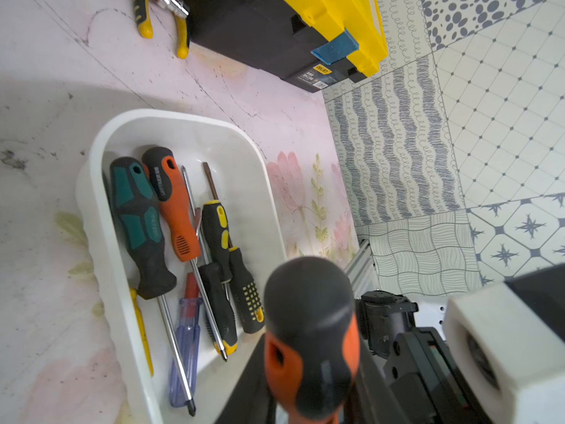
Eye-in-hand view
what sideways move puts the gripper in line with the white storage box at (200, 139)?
That's 11.3 centimetres to the left.
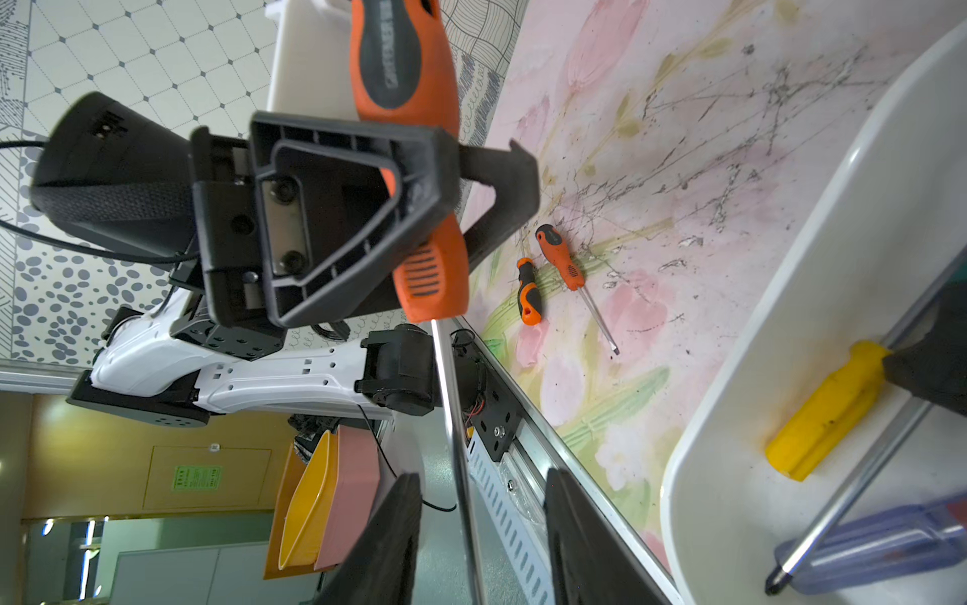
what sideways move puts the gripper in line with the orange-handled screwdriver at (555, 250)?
That's 7.7 centimetres to the right.
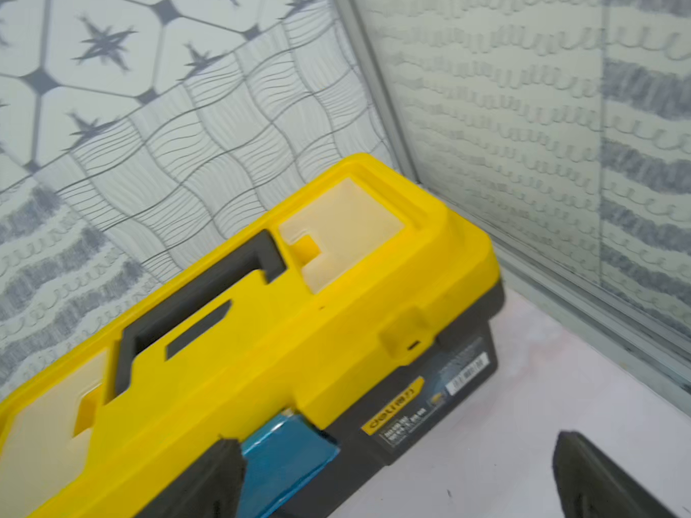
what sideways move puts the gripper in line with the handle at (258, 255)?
That's 9.6 centimetres to the left.
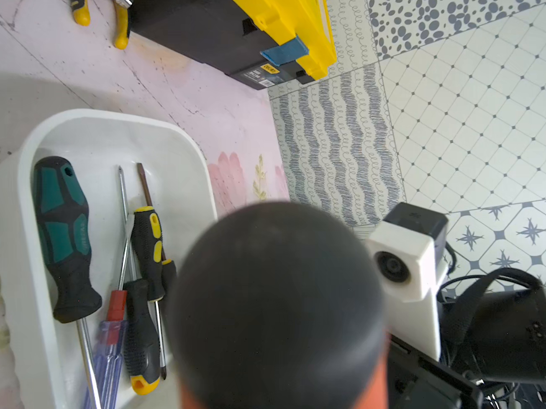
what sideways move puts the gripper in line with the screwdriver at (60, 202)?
That's 15.3 centimetres to the left.
